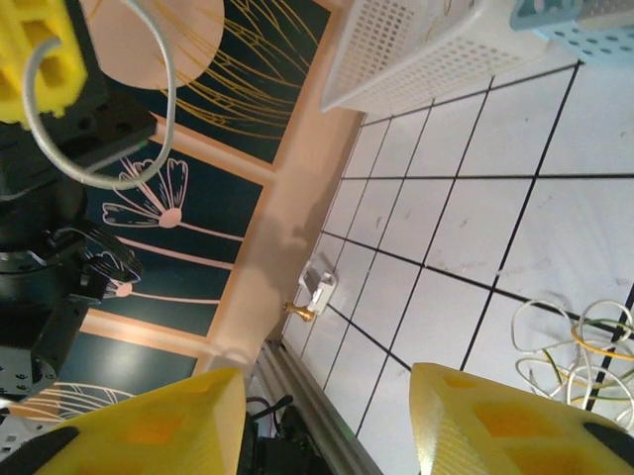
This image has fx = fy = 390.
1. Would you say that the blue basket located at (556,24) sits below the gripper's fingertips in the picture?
No.
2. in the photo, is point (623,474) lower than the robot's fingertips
Yes.
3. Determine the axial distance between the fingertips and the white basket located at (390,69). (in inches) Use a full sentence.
Ignoring sideways offset, the white basket located at (390,69) is ahead of the fingertips along the gripper's axis by 14.3 inches.
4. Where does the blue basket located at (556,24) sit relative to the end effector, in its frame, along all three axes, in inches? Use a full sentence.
To bring the fingertips to the blue basket located at (556,24), the gripper must move 5.9 inches to the right, 3.4 inches up and 8.4 inches forward.
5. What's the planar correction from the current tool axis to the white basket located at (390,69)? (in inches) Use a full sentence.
The alignment correction needed for the white basket located at (390,69) in gripper coordinates is 2.8 inches to the right and 2.1 inches up.
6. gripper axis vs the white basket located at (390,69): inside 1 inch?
no
